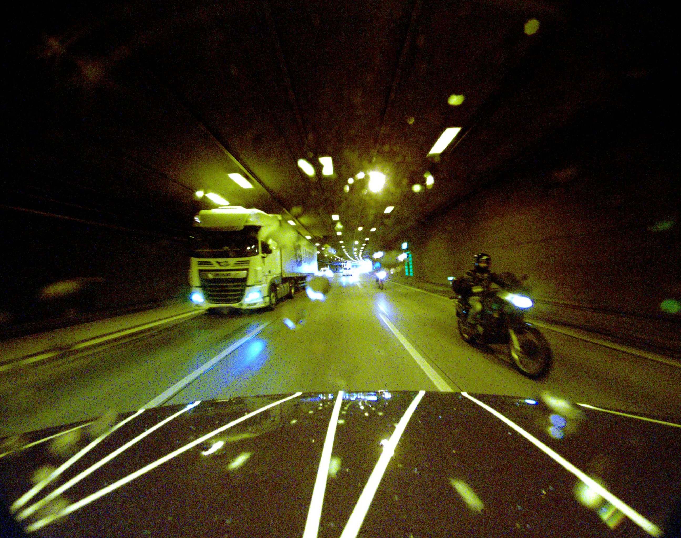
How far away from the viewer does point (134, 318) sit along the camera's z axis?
9.24 meters

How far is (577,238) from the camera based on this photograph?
6.44 metres

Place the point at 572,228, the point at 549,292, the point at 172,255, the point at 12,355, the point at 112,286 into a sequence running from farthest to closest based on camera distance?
the point at 172,255 > the point at 112,286 > the point at 549,292 > the point at 572,228 > the point at 12,355

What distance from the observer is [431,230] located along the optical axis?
56.7 feet

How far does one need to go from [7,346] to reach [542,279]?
15.0 metres

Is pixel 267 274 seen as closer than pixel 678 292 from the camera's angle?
No

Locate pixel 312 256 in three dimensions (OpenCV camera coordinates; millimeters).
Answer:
(-2505, -1303, 20698)

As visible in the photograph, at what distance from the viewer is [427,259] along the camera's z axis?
1855cm

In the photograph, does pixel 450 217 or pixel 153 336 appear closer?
pixel 153 336

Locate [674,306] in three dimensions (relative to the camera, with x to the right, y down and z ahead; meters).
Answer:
(6.43, 0.68, 4.62)

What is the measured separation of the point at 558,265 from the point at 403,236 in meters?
18.1

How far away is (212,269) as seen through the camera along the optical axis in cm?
801

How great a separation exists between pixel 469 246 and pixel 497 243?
229cm

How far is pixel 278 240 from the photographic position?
33.7 feet

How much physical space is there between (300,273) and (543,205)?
11.8m

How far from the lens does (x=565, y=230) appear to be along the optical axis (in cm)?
677

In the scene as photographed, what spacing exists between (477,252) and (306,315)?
8559 mm

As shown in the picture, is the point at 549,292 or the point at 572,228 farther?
the point at 549,292

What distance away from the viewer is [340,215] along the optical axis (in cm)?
1547

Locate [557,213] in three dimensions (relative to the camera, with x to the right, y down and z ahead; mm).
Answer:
(6322, -1699, 6998)

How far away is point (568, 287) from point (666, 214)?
8.76ft

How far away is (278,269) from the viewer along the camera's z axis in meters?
10.2

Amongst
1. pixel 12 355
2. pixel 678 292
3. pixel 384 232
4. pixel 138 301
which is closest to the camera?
pixel 678 292
